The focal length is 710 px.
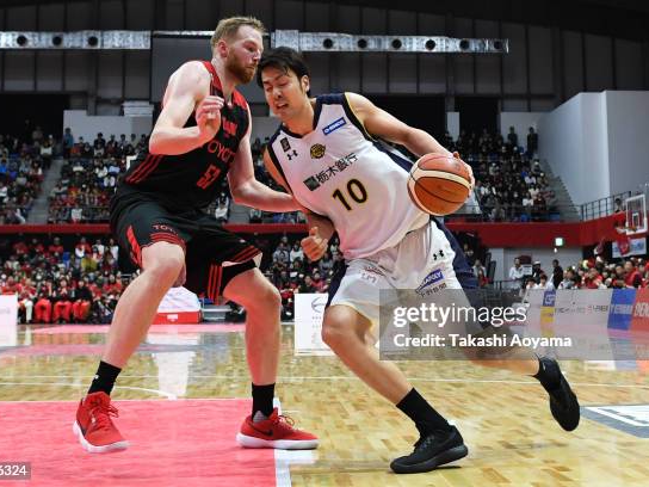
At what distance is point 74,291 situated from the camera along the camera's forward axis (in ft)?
66.5

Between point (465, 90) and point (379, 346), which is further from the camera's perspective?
point (465, 90)

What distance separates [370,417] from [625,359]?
5.12 m

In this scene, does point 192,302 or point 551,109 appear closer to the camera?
point 192,302

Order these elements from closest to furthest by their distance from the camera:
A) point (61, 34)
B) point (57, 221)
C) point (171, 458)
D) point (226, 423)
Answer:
point (171, 458) < point (226, 423) < point (57, 221) < point (61, 34)

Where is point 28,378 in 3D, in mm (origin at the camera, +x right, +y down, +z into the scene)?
(-2885, 1318, 6867)

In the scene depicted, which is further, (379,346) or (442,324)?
(379,346)

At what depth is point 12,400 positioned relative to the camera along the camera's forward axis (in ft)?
17.1

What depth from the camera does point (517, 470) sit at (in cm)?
301

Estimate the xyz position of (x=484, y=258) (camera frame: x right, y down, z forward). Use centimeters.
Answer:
(548, 51, 2434)

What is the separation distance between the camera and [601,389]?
5694 millimetres

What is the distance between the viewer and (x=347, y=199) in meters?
3.46

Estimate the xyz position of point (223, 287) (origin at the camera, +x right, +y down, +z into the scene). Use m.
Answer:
(-0.52, 0.23, 3.67)

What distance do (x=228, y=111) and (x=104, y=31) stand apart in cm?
2781

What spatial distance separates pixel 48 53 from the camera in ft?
104

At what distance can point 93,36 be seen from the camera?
28767 mm

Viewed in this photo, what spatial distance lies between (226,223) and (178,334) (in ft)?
32.5

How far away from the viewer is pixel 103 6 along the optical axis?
3163cm

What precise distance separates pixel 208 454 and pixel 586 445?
6.04ft

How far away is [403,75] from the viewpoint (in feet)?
106

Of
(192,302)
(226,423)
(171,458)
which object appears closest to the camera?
(171,458)

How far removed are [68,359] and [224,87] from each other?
6329 millimetres

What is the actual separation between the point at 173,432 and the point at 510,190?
81.3 ft
